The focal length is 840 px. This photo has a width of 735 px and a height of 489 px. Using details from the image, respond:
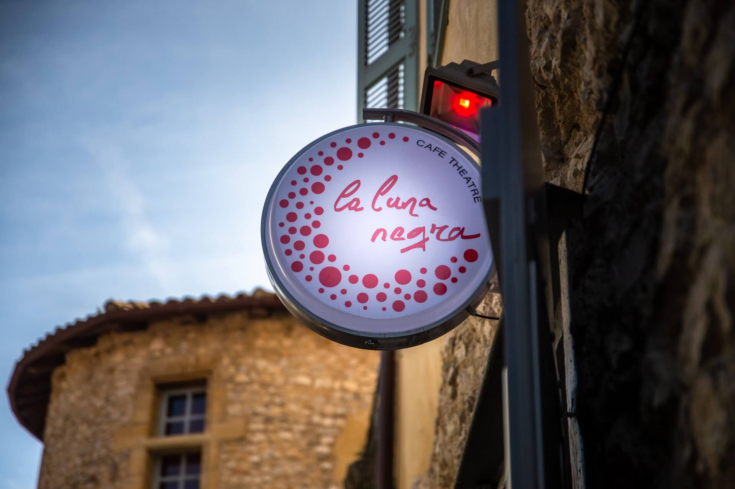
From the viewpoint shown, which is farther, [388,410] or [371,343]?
[388,410]

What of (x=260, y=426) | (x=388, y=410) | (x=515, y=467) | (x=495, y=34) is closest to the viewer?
(x=515, y=467)

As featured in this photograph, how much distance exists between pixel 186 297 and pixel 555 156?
25.3 feet

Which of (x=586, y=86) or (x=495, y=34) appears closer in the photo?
(x=586, y=86)

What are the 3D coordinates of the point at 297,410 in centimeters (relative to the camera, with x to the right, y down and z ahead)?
(-81, 192, 971)

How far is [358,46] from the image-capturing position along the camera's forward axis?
8695 mm

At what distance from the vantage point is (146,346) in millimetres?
10164

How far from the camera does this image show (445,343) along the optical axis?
482 centimetres

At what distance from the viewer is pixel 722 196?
1404 millimetres

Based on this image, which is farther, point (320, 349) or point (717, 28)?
point (320, 349)

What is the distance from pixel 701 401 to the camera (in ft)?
4.67

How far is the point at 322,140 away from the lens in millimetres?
2936

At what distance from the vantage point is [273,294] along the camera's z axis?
32.3 ft

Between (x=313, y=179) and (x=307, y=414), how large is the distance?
7197 mm

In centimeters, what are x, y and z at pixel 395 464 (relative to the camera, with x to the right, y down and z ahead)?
(23, 179, 681)

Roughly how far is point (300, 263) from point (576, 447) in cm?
100

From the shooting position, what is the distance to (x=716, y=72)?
1.45 metres

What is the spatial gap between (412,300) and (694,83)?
1.26 meters

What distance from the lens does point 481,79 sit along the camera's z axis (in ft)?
10.6

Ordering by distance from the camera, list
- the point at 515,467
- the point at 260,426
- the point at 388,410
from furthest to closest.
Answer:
the point at 260,426 > the point at 388,410 > the point at 515,467

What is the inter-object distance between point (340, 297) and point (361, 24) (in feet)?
21.5

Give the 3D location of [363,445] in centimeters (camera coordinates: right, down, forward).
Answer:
(-5, 229, 951)

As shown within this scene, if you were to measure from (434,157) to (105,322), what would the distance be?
26.7 ft
